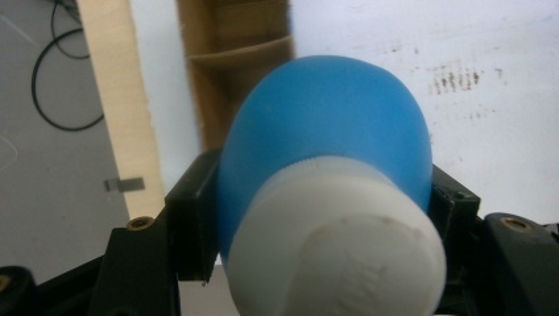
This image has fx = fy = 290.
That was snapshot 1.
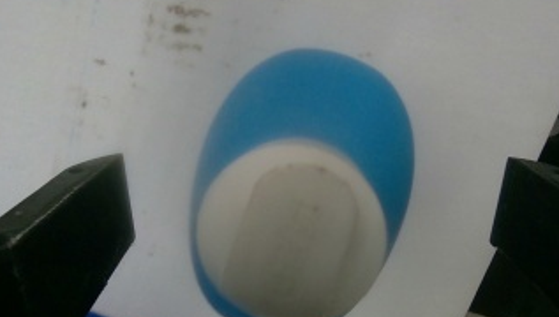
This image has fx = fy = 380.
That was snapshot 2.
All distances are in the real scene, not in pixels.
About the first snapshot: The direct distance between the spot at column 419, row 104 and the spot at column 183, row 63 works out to 355 mm.
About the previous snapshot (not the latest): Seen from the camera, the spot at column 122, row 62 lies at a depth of 439 mm.
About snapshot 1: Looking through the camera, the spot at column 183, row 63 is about 427 mm away.
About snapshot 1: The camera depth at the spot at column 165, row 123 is 442 mm.
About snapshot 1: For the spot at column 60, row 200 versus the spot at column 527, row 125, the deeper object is the spot at column 60, row 200.
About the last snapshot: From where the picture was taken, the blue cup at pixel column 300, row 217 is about 58 mm away.
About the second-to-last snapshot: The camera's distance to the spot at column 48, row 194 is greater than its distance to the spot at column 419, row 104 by 744 mm.
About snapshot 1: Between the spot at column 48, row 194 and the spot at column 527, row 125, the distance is 1525 mm.
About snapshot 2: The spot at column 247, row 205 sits 61 mm from the camera.
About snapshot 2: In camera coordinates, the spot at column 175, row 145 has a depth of 260 mm.
